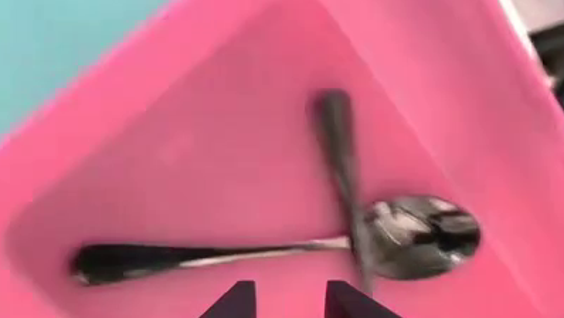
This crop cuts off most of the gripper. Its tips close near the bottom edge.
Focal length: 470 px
The lateral offset of the pink bin at 89,131 from the gripper fingertips is 7.5 cm left.
Along where the gripper points, the separation between its tips and the pink bin at 89,131 is 8.4 cm.
